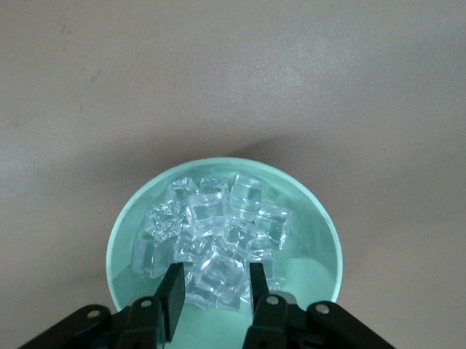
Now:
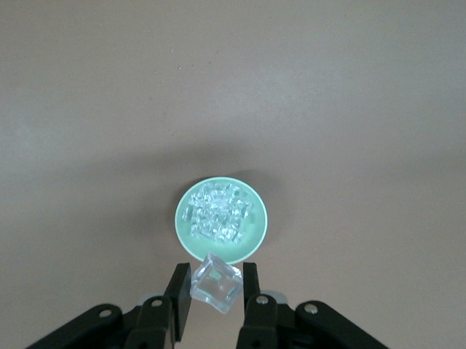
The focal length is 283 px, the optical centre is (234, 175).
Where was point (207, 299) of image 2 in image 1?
moved
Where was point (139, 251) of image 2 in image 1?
hidden
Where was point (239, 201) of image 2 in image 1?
[261, 213]
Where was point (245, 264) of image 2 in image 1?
on the gripper
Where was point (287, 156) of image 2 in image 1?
[361, 94]
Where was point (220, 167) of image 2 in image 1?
[211, 139]
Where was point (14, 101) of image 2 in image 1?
out of view
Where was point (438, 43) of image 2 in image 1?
out of view
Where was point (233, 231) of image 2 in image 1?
hidden
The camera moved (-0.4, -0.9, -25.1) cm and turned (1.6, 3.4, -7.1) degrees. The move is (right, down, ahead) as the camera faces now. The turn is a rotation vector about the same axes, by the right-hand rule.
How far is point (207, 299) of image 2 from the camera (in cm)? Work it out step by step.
In image 1: it moved, so can't triangulate
Estimated depth: about 17.0 cm
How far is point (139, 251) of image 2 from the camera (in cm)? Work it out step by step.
In image 1: hidden, so can't triangulate
Estimated depth: about 47.1 cm
